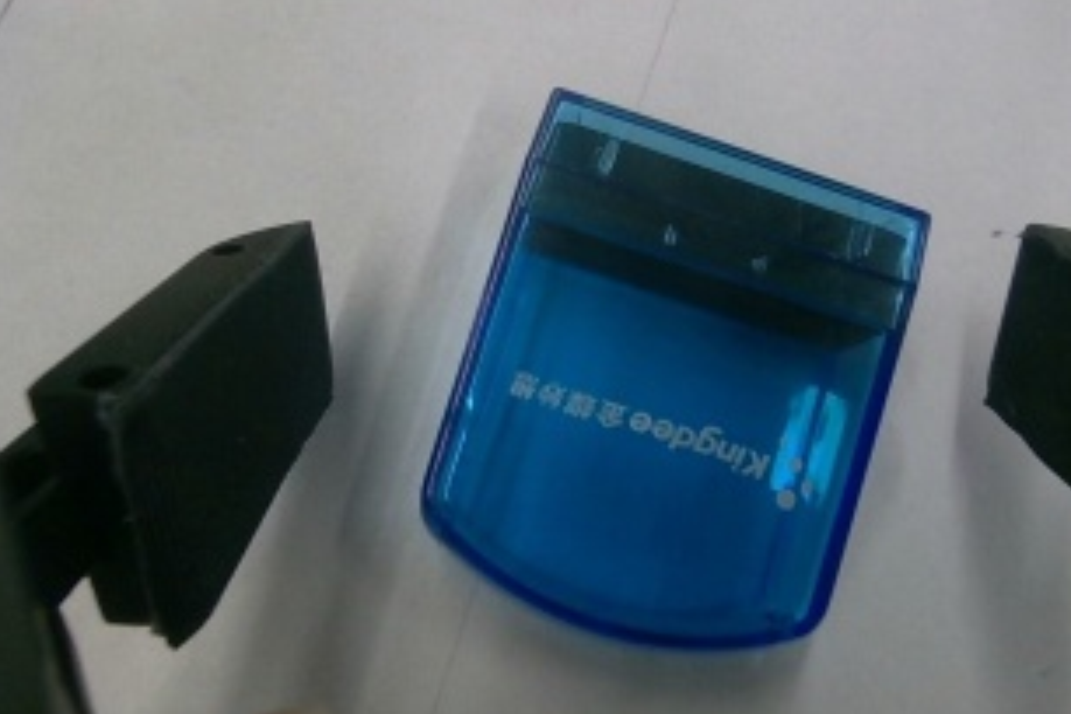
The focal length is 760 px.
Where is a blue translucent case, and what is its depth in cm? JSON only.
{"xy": [656, 439], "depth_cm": 8.7}
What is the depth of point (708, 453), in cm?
8.7
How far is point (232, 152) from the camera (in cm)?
11.0
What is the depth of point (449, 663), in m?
0.098
